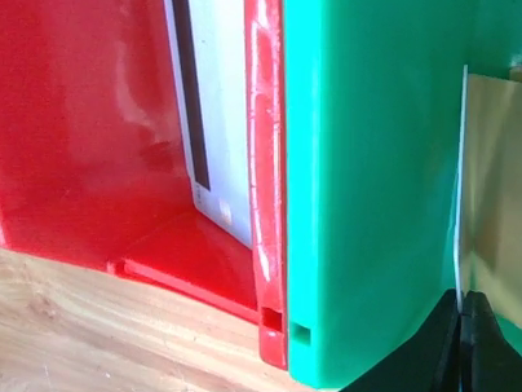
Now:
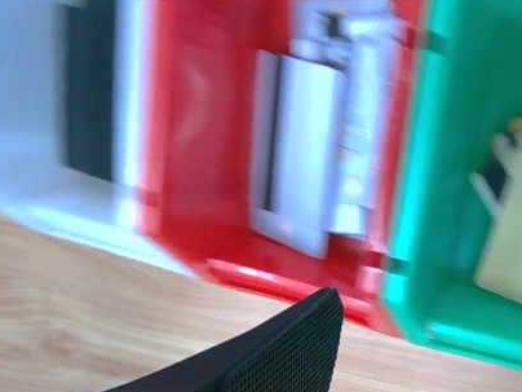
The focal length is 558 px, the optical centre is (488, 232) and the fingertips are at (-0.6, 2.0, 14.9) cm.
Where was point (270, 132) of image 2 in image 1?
[182, 78]
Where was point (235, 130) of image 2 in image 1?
[148, 75]
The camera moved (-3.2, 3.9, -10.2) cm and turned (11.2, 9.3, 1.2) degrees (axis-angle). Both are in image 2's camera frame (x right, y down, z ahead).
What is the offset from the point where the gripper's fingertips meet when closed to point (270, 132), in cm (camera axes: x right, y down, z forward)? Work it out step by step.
Match in image 1: (182, 78)
Lens distortion: small
Corrected for the turn = (182, 78) rotated by (-11.2, -9.3, -1.2) degrees = (63, 188)
Disparity in x = 63 - 270 = -207 px
Pixels from centre = 63 - 488 = -425 px
Depth = (focal length × move right - pixels from centre × move ahead) / disparity = (558 × (-3.2) - (-425) × (-10.2)) / (-207) = (-1785.6 - 4335) / (-207) = -6120.6 / (-207) = 29.6 cm
Right of the camera = (x - centre x) × depth / focal length = (270 - 488) × 29.6 / 558 = -11.6 cm
Down from the camera = (y - centre y) × depth / focal length = (132 - 232) × 29.6 / 558 = -5.3 cm
From the fingertips = (right, down, depth) - fingertips = (-11.6, -5.3, 29.6) - (-0.6, 2.0, 14.9) = (-11.0, -7.3, 14.7) cm
Between the fingers? no
